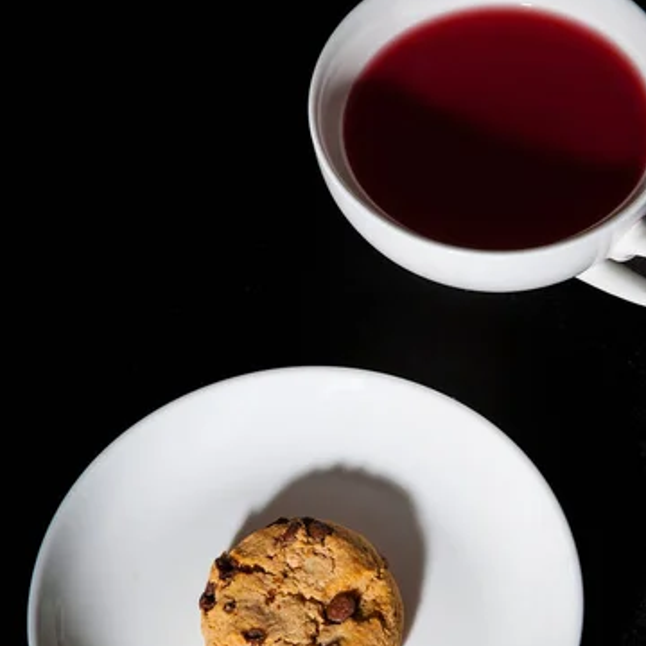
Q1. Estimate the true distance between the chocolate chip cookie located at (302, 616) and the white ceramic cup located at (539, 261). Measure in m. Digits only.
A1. 0.115

